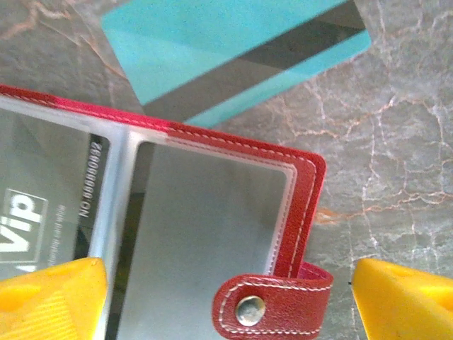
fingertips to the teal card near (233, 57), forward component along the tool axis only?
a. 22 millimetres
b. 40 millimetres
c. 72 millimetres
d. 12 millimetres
b
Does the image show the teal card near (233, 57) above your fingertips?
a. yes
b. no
a
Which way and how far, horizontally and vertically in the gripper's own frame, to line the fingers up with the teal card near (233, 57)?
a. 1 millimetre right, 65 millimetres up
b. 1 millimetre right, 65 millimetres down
a
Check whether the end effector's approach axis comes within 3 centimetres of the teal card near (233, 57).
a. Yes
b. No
b
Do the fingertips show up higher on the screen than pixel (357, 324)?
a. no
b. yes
b
